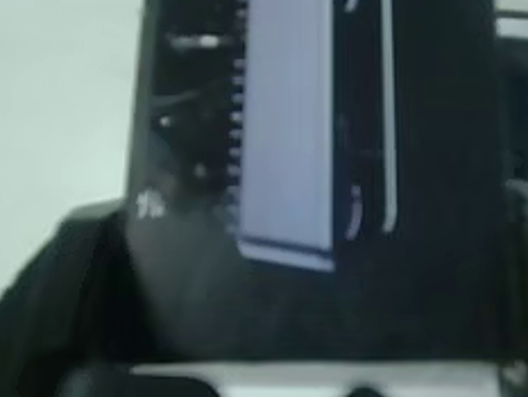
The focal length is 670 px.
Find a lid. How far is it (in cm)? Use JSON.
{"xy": [318, 32], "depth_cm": 10.4}
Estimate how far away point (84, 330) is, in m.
0.084
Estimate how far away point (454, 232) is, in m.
0.096
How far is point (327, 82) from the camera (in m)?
0.102
